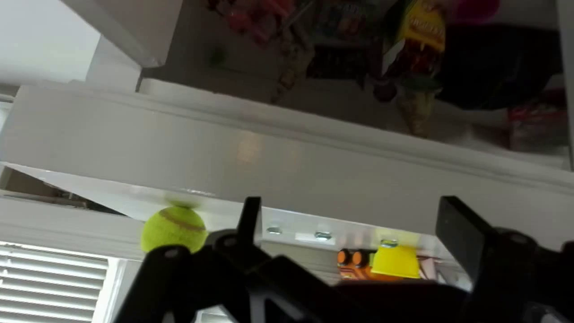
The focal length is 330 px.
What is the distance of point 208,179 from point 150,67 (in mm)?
117

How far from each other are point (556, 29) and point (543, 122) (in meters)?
0.262

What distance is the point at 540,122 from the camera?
71.6 centimetres

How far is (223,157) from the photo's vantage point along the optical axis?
274 millimetres

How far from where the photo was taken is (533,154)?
87.4 cm

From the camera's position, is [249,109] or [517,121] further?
[517,121]

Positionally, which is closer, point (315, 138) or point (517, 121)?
point (315, 138)

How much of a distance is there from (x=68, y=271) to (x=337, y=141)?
0.612 meters

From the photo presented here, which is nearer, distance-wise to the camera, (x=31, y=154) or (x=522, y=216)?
(x=31, y=154)

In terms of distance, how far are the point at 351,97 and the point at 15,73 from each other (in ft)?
2.243

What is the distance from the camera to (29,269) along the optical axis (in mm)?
618

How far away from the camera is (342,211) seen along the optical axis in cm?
28.2

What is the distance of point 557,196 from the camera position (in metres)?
0.330

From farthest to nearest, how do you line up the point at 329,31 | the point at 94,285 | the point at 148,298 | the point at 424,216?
1. the point at 94,285
2. the point at 329,31
3. the point at 424,216
4. the point at 148,298

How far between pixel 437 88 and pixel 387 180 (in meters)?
0.292

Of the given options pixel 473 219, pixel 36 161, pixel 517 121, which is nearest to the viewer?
pixel 473 219

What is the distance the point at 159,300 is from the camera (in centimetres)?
8.7

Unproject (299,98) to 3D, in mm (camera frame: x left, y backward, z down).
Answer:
(-24, -792, -158)

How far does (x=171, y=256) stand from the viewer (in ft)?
0.343

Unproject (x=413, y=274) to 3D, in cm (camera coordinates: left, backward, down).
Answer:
(-15.4, -40.9, 13.8)

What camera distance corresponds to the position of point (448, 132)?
2.785 ft

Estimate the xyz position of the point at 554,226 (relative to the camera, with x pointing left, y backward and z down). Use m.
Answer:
(-0.257, -0.320, 0.061)

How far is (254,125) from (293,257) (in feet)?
1.495
